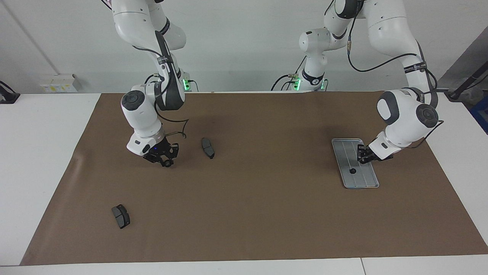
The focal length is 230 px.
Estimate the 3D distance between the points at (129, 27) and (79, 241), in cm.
73.2
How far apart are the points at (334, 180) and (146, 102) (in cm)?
75.8
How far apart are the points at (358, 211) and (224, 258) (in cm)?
52.1
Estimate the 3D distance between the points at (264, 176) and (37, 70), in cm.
198.2
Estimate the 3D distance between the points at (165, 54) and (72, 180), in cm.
63.5
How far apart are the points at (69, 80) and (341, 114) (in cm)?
201.2
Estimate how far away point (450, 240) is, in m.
0.835
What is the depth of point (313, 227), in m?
0.843
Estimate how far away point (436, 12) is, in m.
1.589
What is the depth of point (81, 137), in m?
1.054
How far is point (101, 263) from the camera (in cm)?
77.0
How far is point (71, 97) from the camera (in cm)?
119.6
